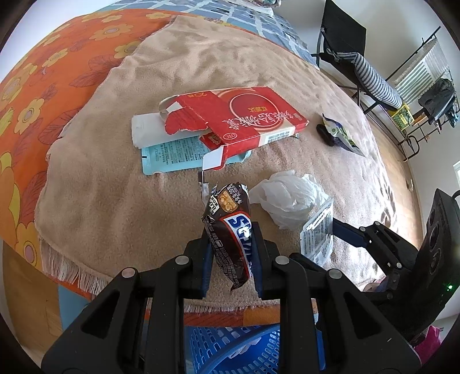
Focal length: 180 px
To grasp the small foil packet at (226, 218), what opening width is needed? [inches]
I'd estimate 1.0 inches.
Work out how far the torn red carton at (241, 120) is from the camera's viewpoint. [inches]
About 5.6 inches.
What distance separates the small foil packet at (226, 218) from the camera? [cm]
About 9.5 centimetres.
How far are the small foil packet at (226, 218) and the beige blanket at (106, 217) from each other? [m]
0.101 metres
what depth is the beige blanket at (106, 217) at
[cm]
11.5 centimetres.
